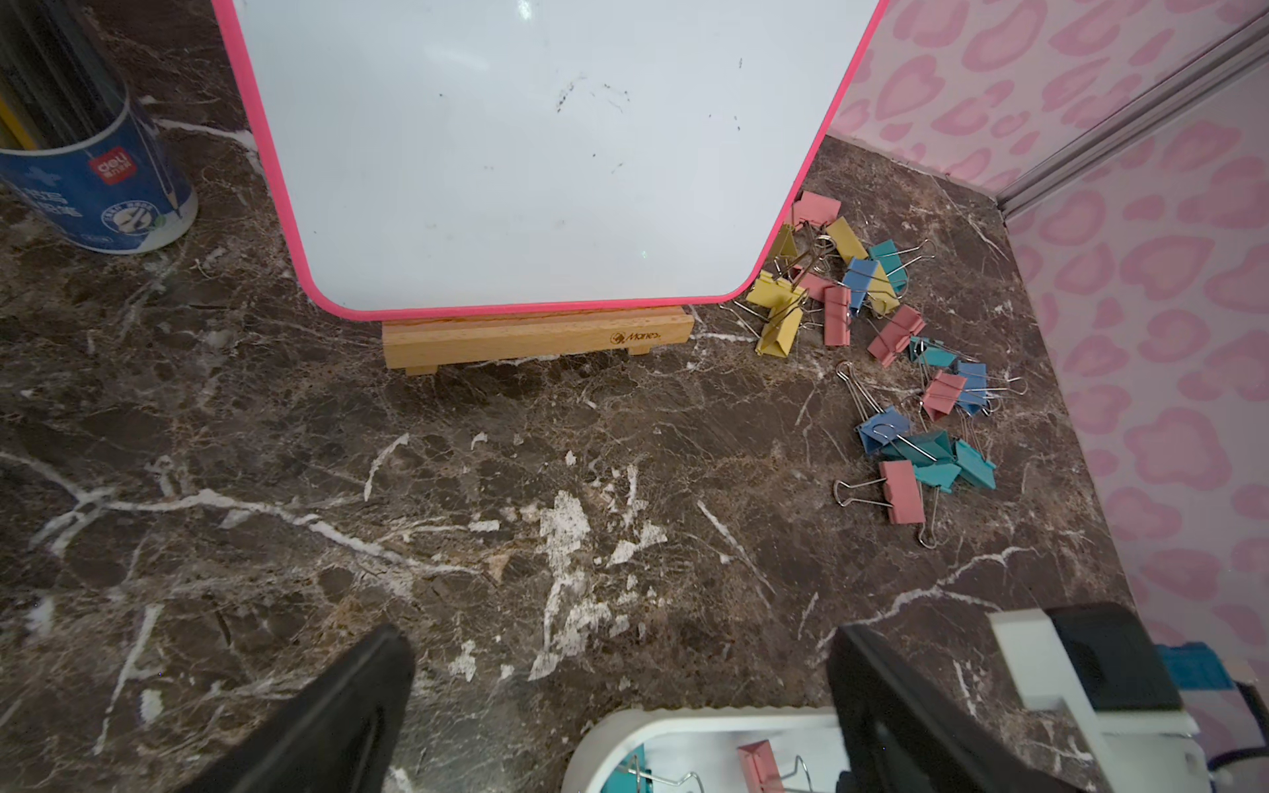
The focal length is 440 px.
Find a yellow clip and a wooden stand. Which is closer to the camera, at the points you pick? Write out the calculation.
Yellow clip: pixel (848, 243), depth ≈ 45.9 cm
Wooden stand: pixel (425, 345), depth ≈ 23.5 cm
Depths: 23.5 < 45.9
Closer: wooden stand
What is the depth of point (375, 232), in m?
0.206
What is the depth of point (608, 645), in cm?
27.6
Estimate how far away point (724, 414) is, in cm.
36.0
